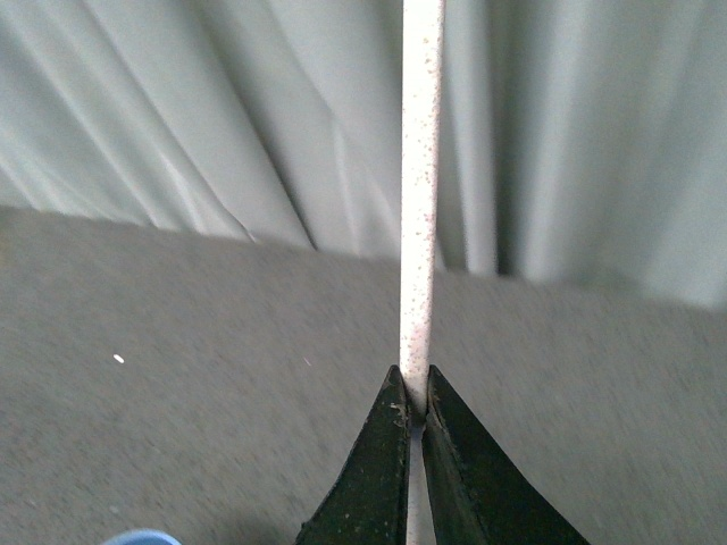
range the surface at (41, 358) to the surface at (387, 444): 54 cm
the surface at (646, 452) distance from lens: 31 cm
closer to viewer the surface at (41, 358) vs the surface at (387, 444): the surface at (387, 444)
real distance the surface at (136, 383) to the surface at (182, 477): 12 cm
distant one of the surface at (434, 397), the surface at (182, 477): the surface at (182, 477)
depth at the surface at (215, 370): 43 cm
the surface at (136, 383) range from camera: 44 cm
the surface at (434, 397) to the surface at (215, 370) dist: 39 cm
